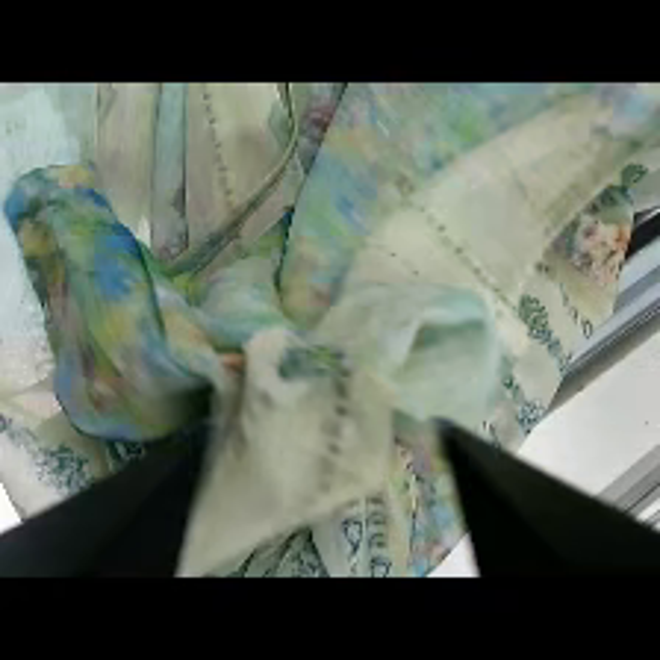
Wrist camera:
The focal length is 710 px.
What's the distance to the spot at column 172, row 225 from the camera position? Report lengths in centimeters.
around 29.7 centimetres
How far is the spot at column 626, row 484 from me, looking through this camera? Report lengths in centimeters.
around 41.6 centimetres
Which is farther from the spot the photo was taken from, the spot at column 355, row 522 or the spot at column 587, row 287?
the spot at column 587, row 287
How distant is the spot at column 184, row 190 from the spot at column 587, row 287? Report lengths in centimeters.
around 21.5 centimetres
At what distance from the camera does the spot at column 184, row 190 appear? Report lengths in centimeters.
around 29.8 centimetres
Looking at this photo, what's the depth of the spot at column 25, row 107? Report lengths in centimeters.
around 27.9 centimetres
